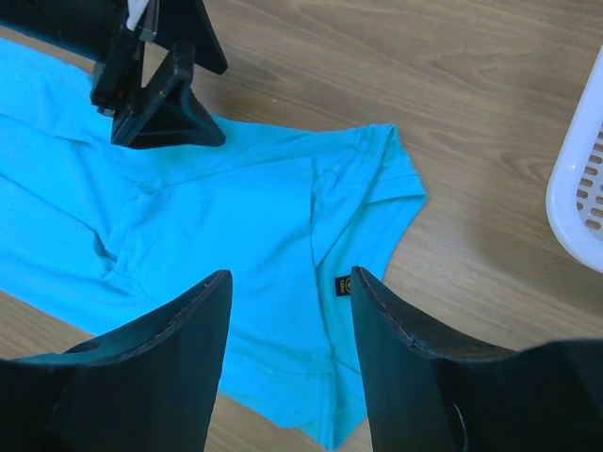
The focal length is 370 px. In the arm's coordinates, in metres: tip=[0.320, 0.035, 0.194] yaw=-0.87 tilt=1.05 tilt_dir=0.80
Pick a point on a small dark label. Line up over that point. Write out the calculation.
Small dark label: pixel (342, 282)
Going straight down, the gripper lands at: (335, 284)
Offset right in the picture ≈ 0.006 m
Offset up in the picture ≈ 0.002 m
Picture right, in the arm's axes = (cos(yaw), sin(yaw)) = (cos(-0.87), sin(-0.87)) = (0.645, -0.764)
Picture up, in the arm's axes = (-sin(yaw), cos(yaw)) = (0.764, 0.645)
Move = offset right × picture right + offset up × picture up = 0.006 × (0.645, -0.764) + 0.002 × (0.764, 0.645) = (0.005, -0.003) m
Target = tip + move = (0.320, 0.035) + (0.005, -0.003) = (0.325, 0.032) m
Distance to move = √(0.005² + (-0.003)²) = 0.006 m
Lined up already (within 0.02 m)? 0.006 < 0.02, so yes
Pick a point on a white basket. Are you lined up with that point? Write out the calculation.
White basket: pixel (575, 195)
Going straight down, the gripper lands at: (335, 284)
Offset right in the picture ≈ 0.136 m
Offset up in the picture ≈ 0.041 m
Picture right, in the arm's axes = (cos(yaw), sin(yaw)) = (cos(-0.87), sin(-0.87)) = (0.645, -0.764)
Picture up, in the arm's axes = (-sin(yaw), cos(yaw)) = (0.764, 0.645)
Move = offset right × picture right + offset up × picture up = 0.136 × (0.645, -0.764) + 0.041 × (0.764, 0.645) = (0.119, -0.077) m
Target = tip + move = (0.320, 0.035) + (0.119, -0.077) = (0.439, -0.042) m
Distance to move = √(0.119² + (-0.077)²) = 0.142 m
Lined up (within 0.02 m)? 0.142 ≥ 0.02, so no
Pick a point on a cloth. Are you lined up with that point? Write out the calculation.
Cloth: pixel (111, 228)
Going straight down, the gripper lands at: (335, 284)
Offset right in the picture ≈ -0.214 m
Offset up in the picture ≈ 0.058 m
Picture right, in the arm's axes = (cos(yaw), sin(yaw)) = (cos(-0.87), sin(-0.87)) = (0.645, -0.764)
Picture up, in the arm's axes = (-sin(yaw), cos(yaw)) = (0.764, 0.645)
Move = offset right × picture right + offset up × picture up = -0.214 × (0.645, -0.764) + 0.058 × (0.764, 0.645) = (-0.094, 0.201) m
Target = tip + move = (0.320, 0.035) + (-0.094, 0.201) = (0.226, 0.236) m
Distance to move = √((-0.094)² + 0.201²) = 0.222 m
Lined up (within 0.02 m)? 0.222 ≥ 0.02, so no
